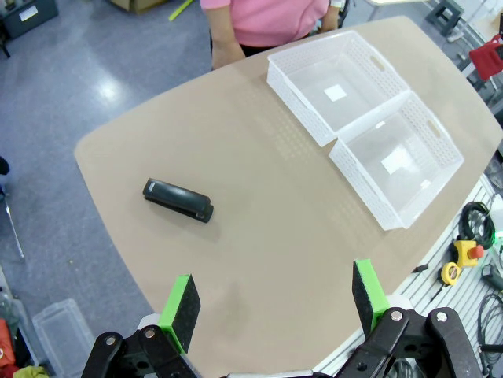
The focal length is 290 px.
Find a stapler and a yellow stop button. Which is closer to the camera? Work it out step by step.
Stapler: pixel (178, 199), depth ≈ 43.4 cm
Yellow stop button: pixel (464, 257), depth ≈ 63.9 cm
Compare the depths: 43.4 < 63.9
Closer to the camera: stapler
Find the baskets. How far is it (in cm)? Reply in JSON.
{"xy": [369, 190], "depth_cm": 50.0}
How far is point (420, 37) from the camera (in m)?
0.813
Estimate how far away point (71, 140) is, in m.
1.416
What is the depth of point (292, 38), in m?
0.753
